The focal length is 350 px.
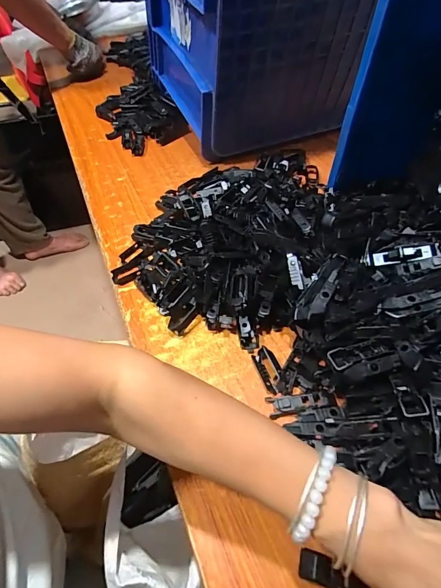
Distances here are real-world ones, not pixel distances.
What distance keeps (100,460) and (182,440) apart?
0.20 m

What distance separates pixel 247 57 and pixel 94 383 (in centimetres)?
50.5

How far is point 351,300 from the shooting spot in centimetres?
37.5

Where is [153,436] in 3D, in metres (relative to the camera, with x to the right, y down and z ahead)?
(-0.049, 0.093, 0.254)

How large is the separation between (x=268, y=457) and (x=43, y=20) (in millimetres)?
937

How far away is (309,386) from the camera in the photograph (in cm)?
38.9

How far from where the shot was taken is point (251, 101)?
1.832ft

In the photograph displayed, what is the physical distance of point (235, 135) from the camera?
0.60 meters

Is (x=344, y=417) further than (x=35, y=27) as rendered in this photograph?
No

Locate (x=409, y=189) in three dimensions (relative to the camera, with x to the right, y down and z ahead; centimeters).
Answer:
(25.5, -15.1, 48.2)

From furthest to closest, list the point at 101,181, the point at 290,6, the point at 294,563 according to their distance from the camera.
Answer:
1. the point at 101,181
2. the point at 290,6
3. the point at 294,563

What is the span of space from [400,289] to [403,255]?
64mm

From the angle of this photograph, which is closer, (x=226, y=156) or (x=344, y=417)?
(x=344, y=417)

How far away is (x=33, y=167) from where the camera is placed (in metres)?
1.18

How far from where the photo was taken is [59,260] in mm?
1294

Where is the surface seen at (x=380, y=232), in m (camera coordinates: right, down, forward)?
(0.202, -0.087, 0.461)

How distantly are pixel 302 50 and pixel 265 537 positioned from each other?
2.006 feet

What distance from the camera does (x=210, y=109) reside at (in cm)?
53.9

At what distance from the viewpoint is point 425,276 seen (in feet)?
1.34

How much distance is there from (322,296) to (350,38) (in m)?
0.45

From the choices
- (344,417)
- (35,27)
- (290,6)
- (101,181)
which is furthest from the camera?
(35,27)

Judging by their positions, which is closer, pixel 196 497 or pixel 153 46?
pixel 196 497

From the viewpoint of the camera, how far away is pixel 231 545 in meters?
0.32
